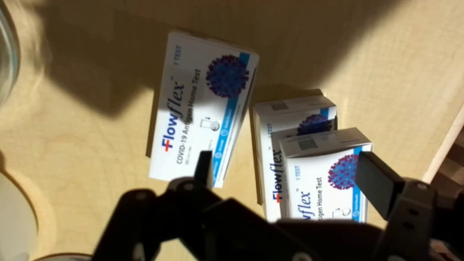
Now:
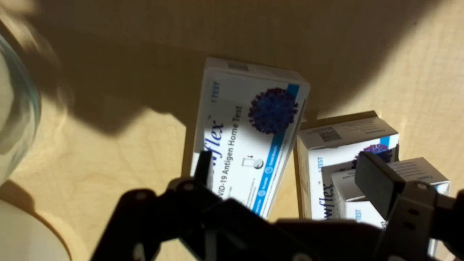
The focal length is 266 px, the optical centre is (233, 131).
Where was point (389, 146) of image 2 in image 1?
[328, 117]
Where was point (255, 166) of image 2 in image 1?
[212, 128]
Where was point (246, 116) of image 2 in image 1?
[204, 80]
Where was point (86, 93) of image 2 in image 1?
[62, 54]
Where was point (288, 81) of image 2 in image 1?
[240, 50]
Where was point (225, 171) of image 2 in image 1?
[185, 131]
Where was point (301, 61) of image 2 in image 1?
[256, 39]
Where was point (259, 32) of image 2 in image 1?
[219, 10]
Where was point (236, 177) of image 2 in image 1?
[195, 137]
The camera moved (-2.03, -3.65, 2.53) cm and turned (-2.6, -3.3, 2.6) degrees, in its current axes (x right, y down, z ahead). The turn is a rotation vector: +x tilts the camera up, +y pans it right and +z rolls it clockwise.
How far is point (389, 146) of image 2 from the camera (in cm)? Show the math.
In image 1: (328, 117)
Lens distortion: small
Without the rotation = (328, 117) rotated by (2.6, 3.3, -2.6) degrees = (345, 100)
Parallax in y = 100 - 146 = -46 px
Pixels from centre = 100 - 131 = -31 px
Depth = (focal length · move down - pixels from centre · move ahead) / parallax = (266 · (-3.65) - (-31) · 2.53) / (-46) = (-970.9 - (-78.43)) / (-46) = -892.47 / (-46) = 19.4 cm
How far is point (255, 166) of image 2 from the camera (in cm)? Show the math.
In image 1: (212, 128)
Lens distortion: small
Without the rotation = (212, 128) rotated by (2.6, 3.3, -2.6) degrees = (227, 117)
Parallax in y = 117 - 166 = -49 px
Pixels from centre = 117 - 131 = -14 px
Depth = (focal length · move down - pixels from centre · move ahead) / parallax = (266 · (-3.65) - (-14) · 2.53) / (-49) = (-970.9 - (-35.42)) / (-49) = -935.48 / (-49) = 19.1 cm
